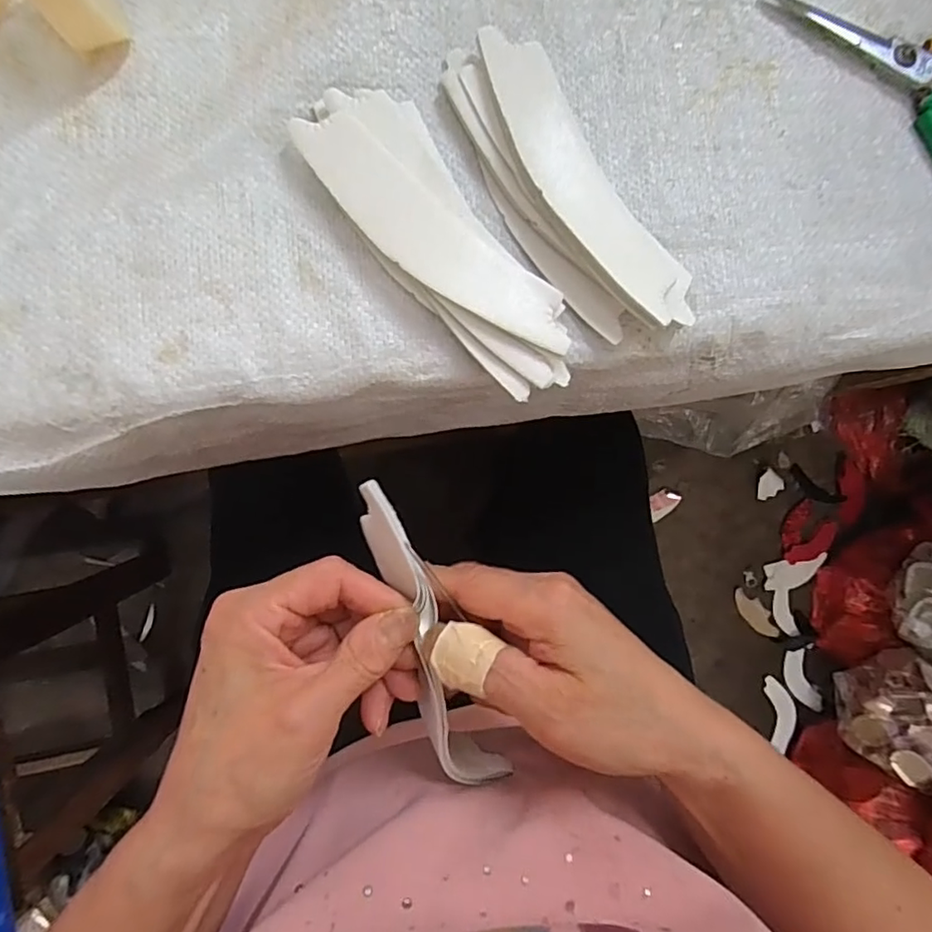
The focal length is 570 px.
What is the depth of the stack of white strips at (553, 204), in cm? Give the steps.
Edge pixels: (477, 33), (666, 328)
Real size ≈ 16.4 cm
Size in pixels = √((666 − 477)² + (328 − 33)²) = 350 px
Distance from the camera = focal length × real size ÷ size in pixels = 570 × 16.4 ÷ 350 = 26.7 cm
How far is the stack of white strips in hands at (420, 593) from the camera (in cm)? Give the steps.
Edge pixels: (359, 485), (489, 782)
Real size ≈ 13.3 cm
Size in pixels = √((489 − 359)² + (782 − 485)²) = 324 px
Distance from the camera = focal length × real size ÷ size in pixels = 570 × 13.3 ÷ 324 = 23.4 cm
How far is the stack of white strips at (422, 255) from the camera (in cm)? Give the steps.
Edge pixels: (328, 88), (560, 386)
Real size ≈ 17.4 cm
Size in pixels = √((560 − 328)² + (386 − 88)²) = 378 px
Distance from the camera = focal length × real size ÷ size in pixels = 570 × 17.4 ÷ 378 = 26.2 cm
